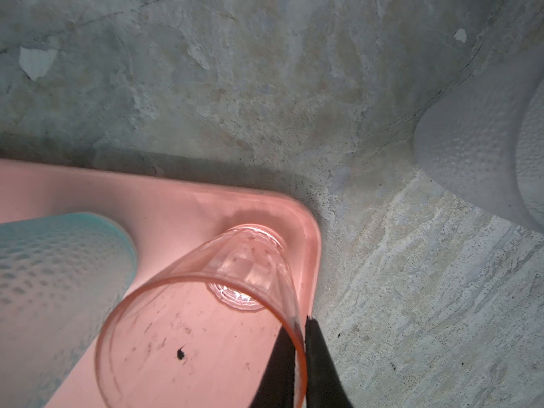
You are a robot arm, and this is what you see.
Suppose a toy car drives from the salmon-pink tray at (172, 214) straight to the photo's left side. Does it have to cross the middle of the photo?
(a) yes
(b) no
(b)
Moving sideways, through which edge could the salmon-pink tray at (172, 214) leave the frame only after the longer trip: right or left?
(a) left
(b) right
(b)
